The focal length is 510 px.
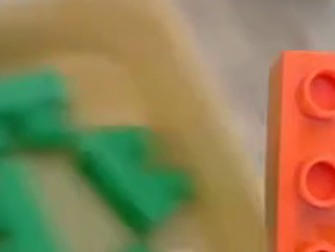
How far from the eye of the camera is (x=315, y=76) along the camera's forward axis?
9.2cm

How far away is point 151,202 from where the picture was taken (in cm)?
27.5

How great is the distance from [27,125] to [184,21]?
0.477 ft

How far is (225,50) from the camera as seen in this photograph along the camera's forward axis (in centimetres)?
37.8

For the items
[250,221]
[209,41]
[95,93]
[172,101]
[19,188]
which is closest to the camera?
[250,221]

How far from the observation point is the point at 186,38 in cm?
27.6

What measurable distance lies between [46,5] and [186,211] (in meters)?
0.132

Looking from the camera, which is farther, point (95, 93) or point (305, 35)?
point (305, 35)

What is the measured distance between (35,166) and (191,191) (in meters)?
0.086

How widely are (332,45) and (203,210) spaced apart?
199mm

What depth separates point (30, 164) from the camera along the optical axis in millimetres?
306

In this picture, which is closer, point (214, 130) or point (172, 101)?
point (214, 130)

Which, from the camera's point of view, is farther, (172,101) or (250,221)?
(172,101)

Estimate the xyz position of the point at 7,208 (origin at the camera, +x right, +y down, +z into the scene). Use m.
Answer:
(-0.073, 0.040, 0.262)

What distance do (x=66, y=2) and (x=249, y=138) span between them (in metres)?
0.137

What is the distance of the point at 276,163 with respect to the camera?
95mm

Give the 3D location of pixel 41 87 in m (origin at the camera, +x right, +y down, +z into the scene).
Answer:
(-0.064, -0.019, 0.300)

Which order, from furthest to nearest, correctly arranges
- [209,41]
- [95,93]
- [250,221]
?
[209,41] > [95,93] > [250,221]

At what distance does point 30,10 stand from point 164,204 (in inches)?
4.79

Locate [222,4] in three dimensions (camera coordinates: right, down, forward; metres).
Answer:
(0.043, -0.092, 0.399)

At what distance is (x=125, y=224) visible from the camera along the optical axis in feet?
0.982

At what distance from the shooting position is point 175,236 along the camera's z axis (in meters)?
0.299

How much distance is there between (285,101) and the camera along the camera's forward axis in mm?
93
